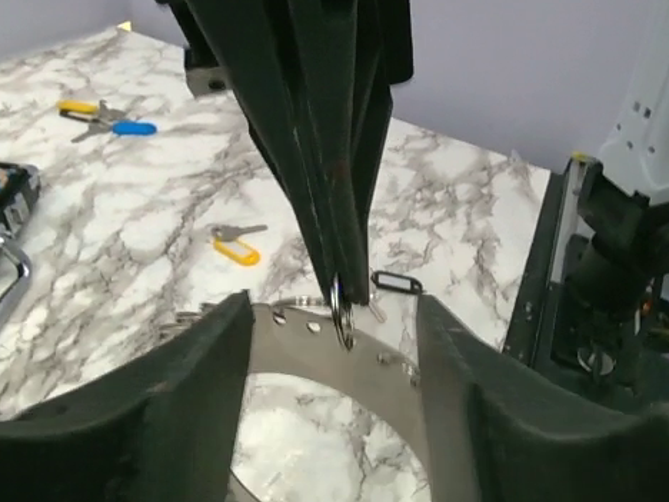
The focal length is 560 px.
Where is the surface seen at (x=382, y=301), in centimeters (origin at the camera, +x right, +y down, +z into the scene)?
(4.3, 4.4, 49.5)

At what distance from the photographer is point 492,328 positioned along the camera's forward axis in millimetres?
490

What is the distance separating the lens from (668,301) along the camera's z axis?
554 millimetres

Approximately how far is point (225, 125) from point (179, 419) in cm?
64.5

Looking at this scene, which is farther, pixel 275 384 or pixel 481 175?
pixel 481 175

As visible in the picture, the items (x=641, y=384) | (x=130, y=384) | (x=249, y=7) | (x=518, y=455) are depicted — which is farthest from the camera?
(x=641, y=384)

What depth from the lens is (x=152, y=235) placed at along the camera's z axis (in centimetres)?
52.0

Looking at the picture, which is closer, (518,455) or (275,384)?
(518,455)

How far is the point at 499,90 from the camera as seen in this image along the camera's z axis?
756 mm

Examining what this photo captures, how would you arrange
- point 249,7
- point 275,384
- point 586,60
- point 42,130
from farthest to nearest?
1. point 586,60
2. point 42,130
3. point 275,384
4. point 249,7

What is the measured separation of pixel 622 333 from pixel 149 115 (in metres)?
0.579

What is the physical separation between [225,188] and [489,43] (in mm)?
404

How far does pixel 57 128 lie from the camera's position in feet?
2.094

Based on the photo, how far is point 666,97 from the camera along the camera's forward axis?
361mm

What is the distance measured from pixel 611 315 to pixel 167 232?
41.6 cm

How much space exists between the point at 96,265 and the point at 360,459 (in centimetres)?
27.4

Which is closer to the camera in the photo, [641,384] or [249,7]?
[249,7]

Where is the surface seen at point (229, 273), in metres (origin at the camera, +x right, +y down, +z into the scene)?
(-0.092, 0.020, 0.495)

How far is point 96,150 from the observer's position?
614 millimetres

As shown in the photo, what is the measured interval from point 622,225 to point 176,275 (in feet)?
1.211

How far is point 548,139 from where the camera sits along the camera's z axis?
766mm

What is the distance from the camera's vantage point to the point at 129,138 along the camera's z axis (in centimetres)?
64.4

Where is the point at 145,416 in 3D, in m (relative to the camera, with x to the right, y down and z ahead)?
(-0.026, 0.023, 0.078)
